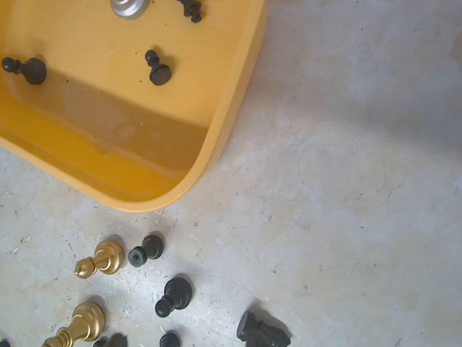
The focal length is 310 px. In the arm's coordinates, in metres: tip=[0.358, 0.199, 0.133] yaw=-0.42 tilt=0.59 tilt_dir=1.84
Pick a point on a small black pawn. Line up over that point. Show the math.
Small black pawn: at (179, 292)
Spot straight below the gripper: (260, 238)
Error right in the image ≈ -0.055 m
Error up in the image ≈ -0.039 m
Image right, in the arm's axes = (cos(yaw), sin(yaw)) = (cos(-0.42), sin(-0.42)) = (0.913, -0.408)
Image up, in the arm's axes = (-sin(yaw), cos(yaw)) = (0.408, 0.913)
Move = error right × image right + error up × image up = -0.055 × (0.913, -0.408) + (-0.039) × (0.408, 0.913) = (-0.066, -0.013) m
Target = tip + move = (0.358, 0.199) + (-0.066, -0.013) = (0.292, 0.186) m
Length of the move = √((-0.066)² + (-0.013)²) = 0.067 m
Already lined up (within 0.02 m)? 0.067 ≥ 0.02, so no
